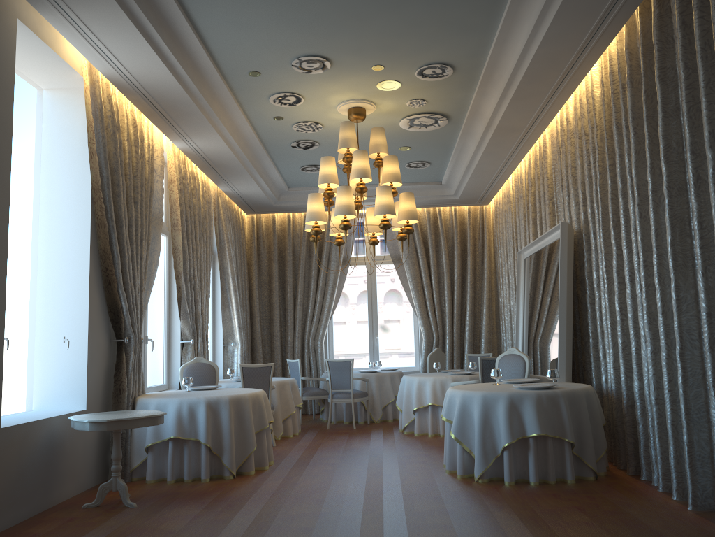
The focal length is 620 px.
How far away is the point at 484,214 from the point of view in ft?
41.3

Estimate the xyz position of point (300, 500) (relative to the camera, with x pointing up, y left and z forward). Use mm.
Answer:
(-1991, 489, 5326)

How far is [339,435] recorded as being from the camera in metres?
9.18

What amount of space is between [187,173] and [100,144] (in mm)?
2835

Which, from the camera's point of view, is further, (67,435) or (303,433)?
(303,433)

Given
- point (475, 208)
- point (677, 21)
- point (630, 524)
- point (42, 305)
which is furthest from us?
point (475, 208)

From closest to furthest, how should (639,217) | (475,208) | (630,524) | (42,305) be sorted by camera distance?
(630,524)
(639,217)
(42,305)
(475,208)

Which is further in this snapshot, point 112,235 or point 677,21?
point 112,235

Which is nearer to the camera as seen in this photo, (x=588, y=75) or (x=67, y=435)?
(x=67, y=435)

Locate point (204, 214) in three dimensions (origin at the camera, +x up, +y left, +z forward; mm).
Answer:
(855, 2410, 9780)

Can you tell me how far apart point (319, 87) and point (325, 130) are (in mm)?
1446

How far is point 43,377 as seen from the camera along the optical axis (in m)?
6.10

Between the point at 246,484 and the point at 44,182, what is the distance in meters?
3.68

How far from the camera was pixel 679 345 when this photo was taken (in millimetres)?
4767

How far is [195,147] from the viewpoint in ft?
27.7

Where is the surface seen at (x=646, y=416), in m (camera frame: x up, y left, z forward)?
(-1.33, -2.60, 5.56)

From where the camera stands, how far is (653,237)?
520cm

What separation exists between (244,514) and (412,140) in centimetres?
607

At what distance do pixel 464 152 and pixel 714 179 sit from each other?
5577 millimetres

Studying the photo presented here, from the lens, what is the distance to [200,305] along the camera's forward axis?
9.20 meters

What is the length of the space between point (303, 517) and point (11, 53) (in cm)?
436

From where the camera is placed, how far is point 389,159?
295 inches

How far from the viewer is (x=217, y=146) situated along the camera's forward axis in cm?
845
